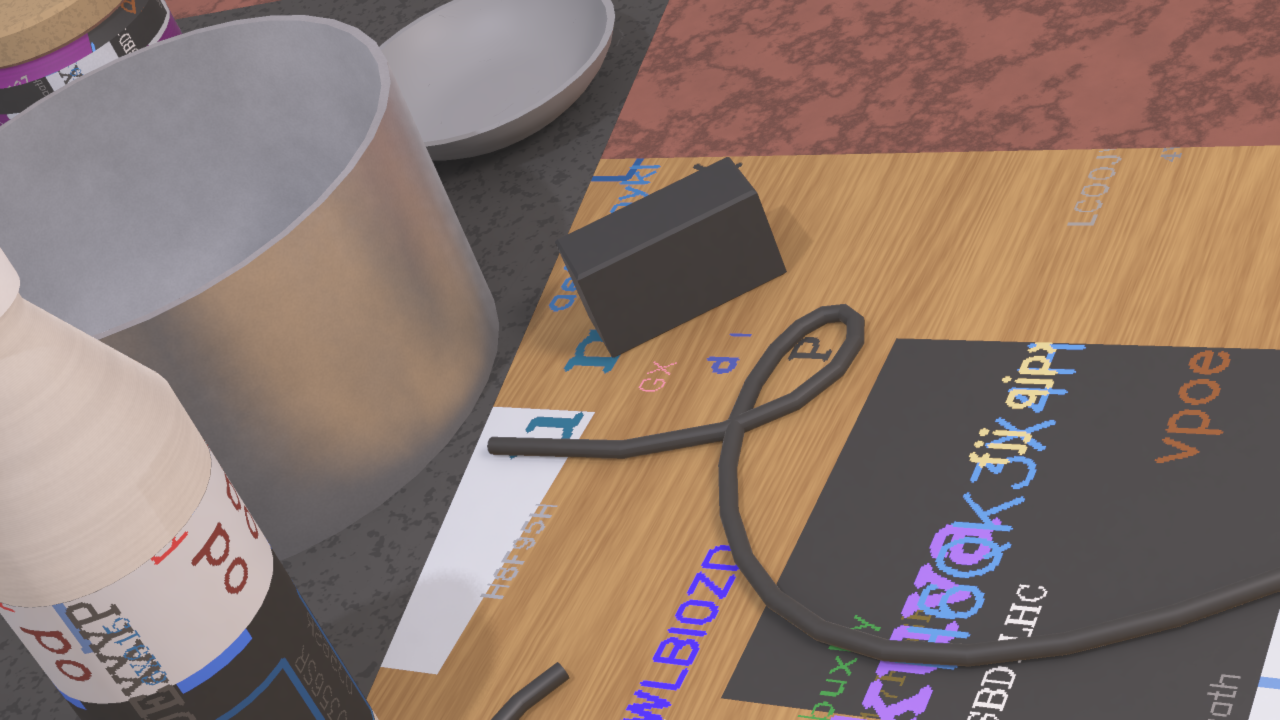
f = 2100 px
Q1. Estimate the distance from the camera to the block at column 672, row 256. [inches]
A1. 25.0

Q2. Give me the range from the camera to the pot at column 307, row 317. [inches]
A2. 23.3

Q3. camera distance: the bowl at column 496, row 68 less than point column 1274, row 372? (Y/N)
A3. N

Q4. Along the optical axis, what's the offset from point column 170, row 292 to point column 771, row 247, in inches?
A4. -4.1

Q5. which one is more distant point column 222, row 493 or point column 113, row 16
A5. point column 113, row 16

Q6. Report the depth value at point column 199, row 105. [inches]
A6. 28.2

